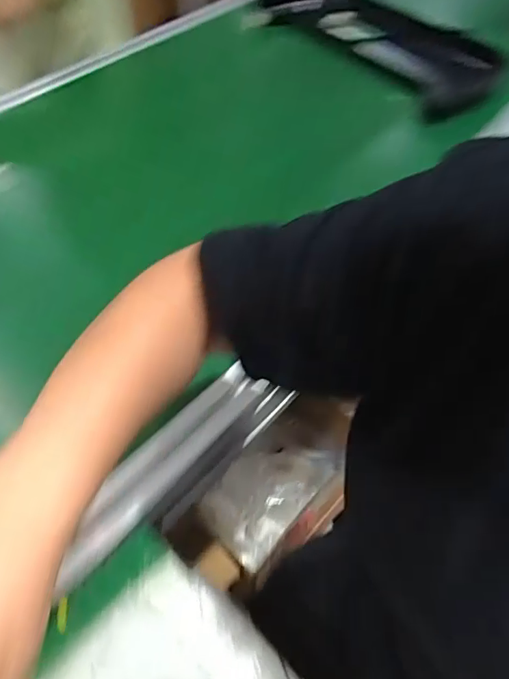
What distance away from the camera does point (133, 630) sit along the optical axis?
35.2 centimetres

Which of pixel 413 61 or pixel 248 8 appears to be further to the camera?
pixel 248 8

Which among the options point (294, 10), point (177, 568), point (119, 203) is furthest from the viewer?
point (294, 10)

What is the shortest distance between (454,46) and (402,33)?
0.12 m

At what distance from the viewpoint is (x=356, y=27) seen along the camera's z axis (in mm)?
912

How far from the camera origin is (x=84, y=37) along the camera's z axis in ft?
3.76

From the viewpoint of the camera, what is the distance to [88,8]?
1076 mm

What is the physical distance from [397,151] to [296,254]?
1.938ft

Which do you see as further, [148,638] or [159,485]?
[159,485]

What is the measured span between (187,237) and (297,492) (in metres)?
0.56

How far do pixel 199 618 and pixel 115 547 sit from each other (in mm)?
83

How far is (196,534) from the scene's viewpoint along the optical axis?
82.3cm

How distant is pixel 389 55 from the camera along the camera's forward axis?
0.86 m

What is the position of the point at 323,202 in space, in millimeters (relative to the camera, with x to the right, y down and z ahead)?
(115, -231, 843)

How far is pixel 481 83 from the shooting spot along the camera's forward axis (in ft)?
2.51

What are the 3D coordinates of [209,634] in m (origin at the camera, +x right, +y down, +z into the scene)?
(-0.030, 0.197, 0.346)

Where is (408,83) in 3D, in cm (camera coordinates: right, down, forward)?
(24.8, -41.4, 81.1)

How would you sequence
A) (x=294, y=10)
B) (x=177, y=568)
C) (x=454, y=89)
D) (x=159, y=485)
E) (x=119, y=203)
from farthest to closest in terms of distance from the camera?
(x=294, y=10), (x=119, y=203), (x=454, y=89), (x=159, y=485), (x=177, y=568)

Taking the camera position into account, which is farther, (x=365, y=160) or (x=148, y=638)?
(x=365, y=160)

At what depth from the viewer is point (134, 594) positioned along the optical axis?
0.37 metres

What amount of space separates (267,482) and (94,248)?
1.903 ft

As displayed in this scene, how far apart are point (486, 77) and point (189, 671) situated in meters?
0.86

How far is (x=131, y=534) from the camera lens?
0.39 m
